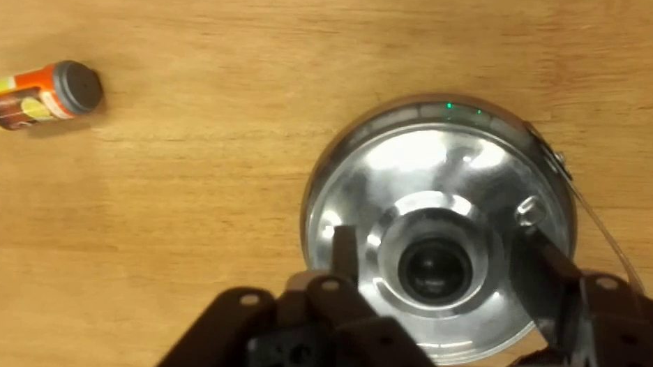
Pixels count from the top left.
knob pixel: (436,271)
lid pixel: (404,157)
